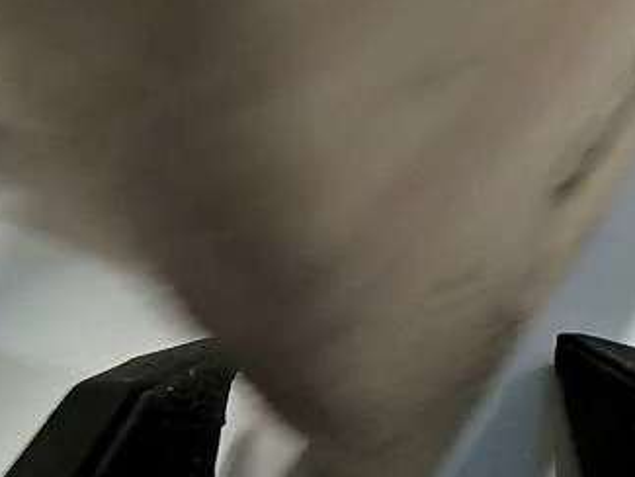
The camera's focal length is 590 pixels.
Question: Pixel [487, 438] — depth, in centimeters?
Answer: 8.6

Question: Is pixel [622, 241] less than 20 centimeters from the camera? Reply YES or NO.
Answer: YES.

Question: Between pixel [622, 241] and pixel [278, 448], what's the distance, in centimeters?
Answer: 7.2

